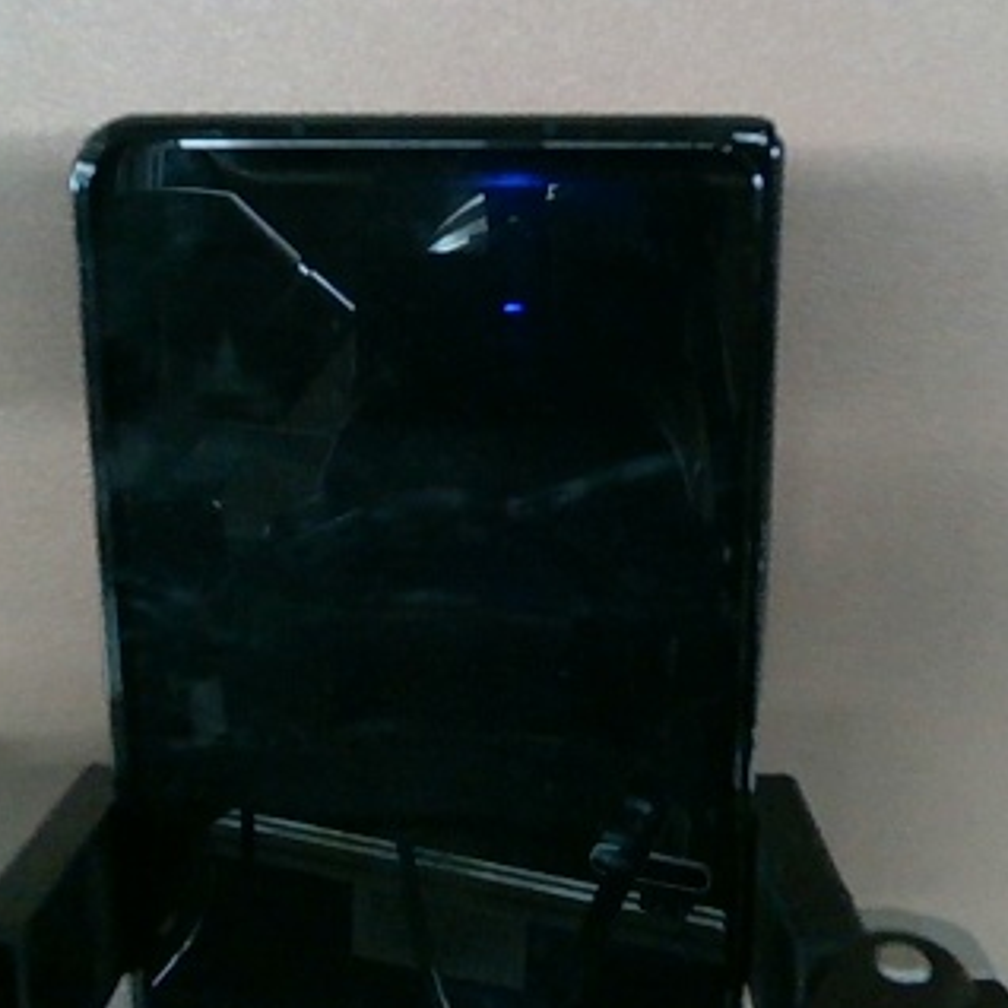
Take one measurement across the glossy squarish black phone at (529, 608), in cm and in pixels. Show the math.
Physical size ≈ 6.8 cm
Opposite edges: (106, 608), (759, 608)
Size in pixels = 759 - 106 = 653 px
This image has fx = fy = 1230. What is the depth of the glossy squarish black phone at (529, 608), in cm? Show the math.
Depth = focal length · physical size / size in pixels = 1230 · 6.8 / 653 = 12.8 cm
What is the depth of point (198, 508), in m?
0.126
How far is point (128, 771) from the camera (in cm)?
13.2
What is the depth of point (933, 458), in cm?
16.9
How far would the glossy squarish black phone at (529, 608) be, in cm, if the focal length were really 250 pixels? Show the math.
Depth = focal length · physical size / size in pixels = 250 · 6.8 / 653 = 2.6 cm
